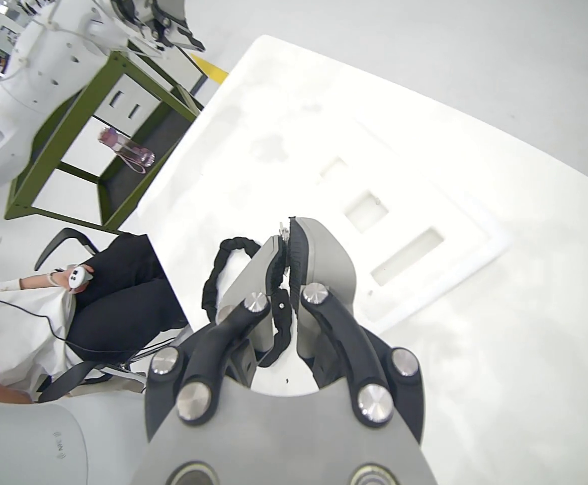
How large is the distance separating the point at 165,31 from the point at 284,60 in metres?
0.311

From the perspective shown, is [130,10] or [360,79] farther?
[360,79]

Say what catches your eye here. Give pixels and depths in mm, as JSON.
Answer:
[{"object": "tray", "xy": [484, 240], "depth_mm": 270}]

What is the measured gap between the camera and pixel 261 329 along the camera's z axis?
0.085m

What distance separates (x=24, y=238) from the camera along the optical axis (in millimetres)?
2843

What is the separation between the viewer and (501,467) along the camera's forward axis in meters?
0.244

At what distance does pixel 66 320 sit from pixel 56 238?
31.8cm

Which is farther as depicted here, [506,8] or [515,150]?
[506,8]

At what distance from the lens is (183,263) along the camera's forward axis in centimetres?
54.9

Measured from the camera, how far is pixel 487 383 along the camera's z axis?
0.268m

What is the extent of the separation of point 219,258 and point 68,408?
1.122 ft

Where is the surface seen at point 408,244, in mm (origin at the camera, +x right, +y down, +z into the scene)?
(145, 4, 309)

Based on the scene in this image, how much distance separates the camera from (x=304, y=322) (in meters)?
0.089

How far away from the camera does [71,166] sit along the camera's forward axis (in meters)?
1.044

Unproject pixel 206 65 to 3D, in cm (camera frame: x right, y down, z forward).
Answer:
(-67.4, -134.4, 174.6)

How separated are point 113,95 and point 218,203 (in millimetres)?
1557

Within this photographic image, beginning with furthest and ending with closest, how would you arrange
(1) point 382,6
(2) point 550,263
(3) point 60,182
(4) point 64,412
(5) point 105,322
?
(3) point 60,182 → (1) point 382,6 → (5) point 105,322 → (4) point 64,412 → (2) point 550,263

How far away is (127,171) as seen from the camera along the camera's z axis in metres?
1.079
